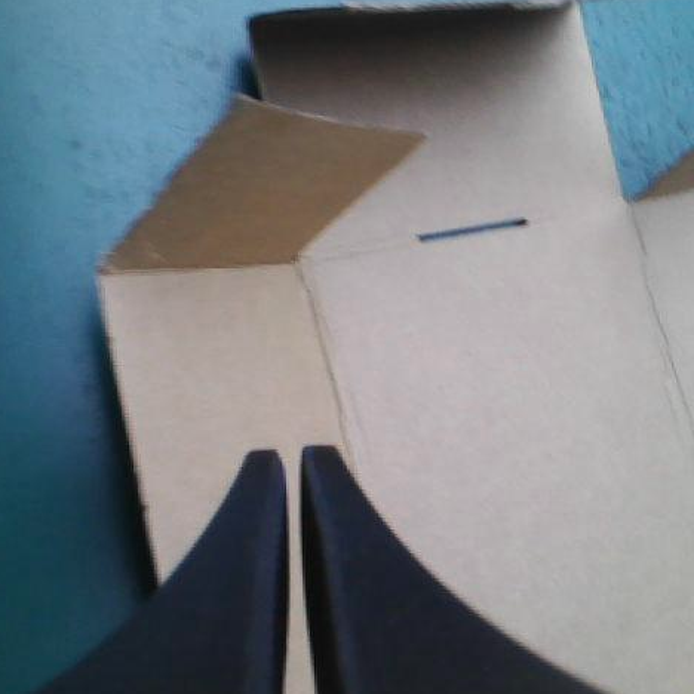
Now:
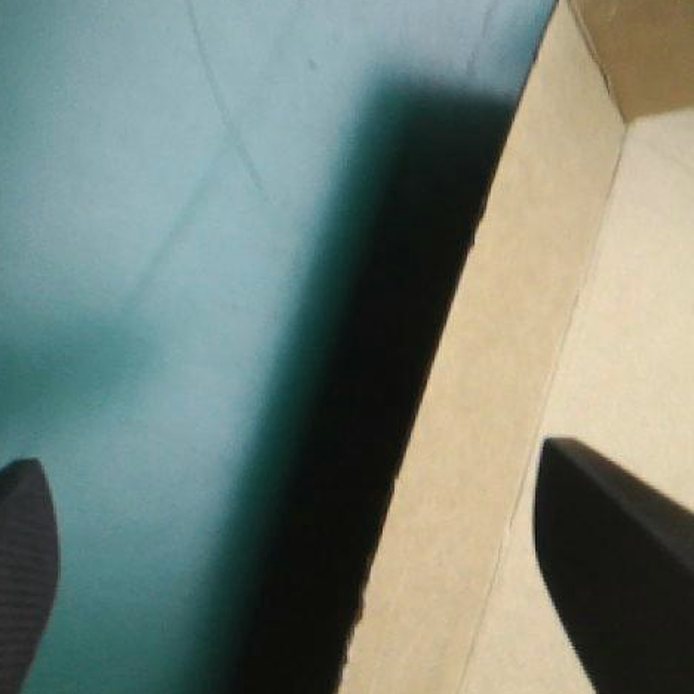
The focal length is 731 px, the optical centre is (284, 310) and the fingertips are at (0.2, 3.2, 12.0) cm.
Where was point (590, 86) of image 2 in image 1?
[208, 285]
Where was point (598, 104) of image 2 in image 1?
[232, 286]
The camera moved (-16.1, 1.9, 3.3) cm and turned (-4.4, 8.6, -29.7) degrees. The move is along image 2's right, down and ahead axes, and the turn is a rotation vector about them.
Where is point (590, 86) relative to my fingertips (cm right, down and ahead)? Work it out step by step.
In image 1: (208, 285)
Lens distortion: small
With the camera's turn undone = (208, 285) rotated by (4.4, -8.6, 29.7) degrees = (136, 166)
Parallax in x = 136 − 590 = -454 px
Pixels from centre = 136 − 284 = -148 px
Depth = (focal length × move right − pixels from centre × move ahead) / parallax = (731 × (-16.1) − (-148) × 3.3) / (-454) = (-11769.1 − (-488.4)) / (-454) = -11280.7 / (-454) = 24.8 cm
Right of the camera ≈ 10.3 cm
Down from the camera ≈ -7.5 cm
Offset = (right, down, depth) − fingertips = (10.3, -7.5, 24.8) − (0.2, 3.2, 12.0) = (10.1, -10.7, 12.8) cm
Is that point where the fingertips would close? no
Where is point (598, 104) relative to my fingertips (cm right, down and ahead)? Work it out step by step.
In image 1: (232, 286)
Lens distortion: small
With the camera's turn undone = (232, 286) rotated by (4.4, -8.6, 29.7) degrees = (158, 179)
Parallax in x = 158 − 598 = -440 px
Pixels from centre = 158 − 284 = -126 px
Depth = (focal length × move right − pixels from centre × move ahead) / parallax = (731 × (-16.1) − (-126) × 3.3) / (-440) = (-11769.1 − (-415.8)) / (-440) = -11353.3 / (-440) = 25.8 cm
Right of the camera ≈ 11.0 cm
Down from the camera ≈ -7.2 cm
Offset = (right, down, depth) − fingertips = (11.0, -7.2, 25.8) − (0.2, 3.2, 12.0) = (10.8, -10.4, 13.8) cm
Is that point where the fingertips would close? no
